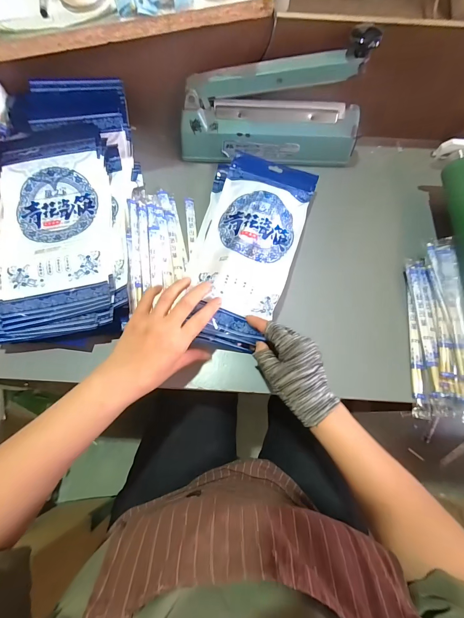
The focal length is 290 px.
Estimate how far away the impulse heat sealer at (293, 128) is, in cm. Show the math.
Edges: (181, 113), (360, 113)
Real size ≈ 29.0 cm
Apparent size = 360 − 181 = 179 px
Distance = focal length × real size / apparent size = 290 × 29.0 / 179 = 47.0 cm
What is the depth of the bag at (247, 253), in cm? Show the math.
Edges: (277, 165), (219, 340)
Real size ≈ 28.2 cm
Apparent size = √((277 − 219)² + (340 − 165)²) = 184 px
Distance = focal length × real size / apparent size = 290 × 28.2 / 184 = 44.4 cm
